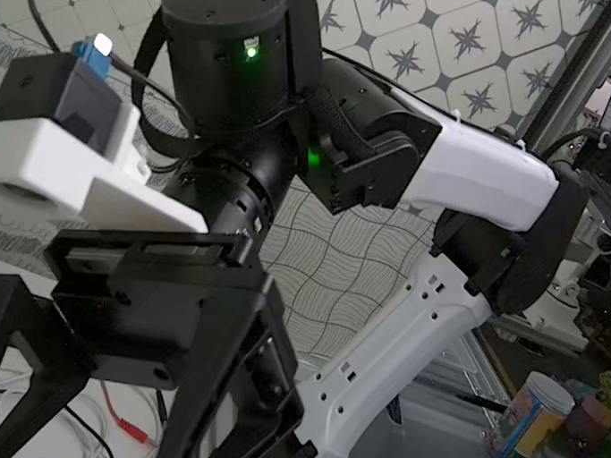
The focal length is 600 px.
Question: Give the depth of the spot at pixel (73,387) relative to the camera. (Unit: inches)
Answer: 11.2 inches

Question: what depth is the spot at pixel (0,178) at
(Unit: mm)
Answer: 187 millimeters

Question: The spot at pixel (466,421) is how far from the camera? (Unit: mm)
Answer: 995 millimeters

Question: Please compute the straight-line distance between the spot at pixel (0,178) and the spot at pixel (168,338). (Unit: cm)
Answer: 10.4 centimeters

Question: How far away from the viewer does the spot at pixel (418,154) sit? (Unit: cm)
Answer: 35.1 centimeters

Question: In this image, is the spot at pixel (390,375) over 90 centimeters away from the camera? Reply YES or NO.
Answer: NO

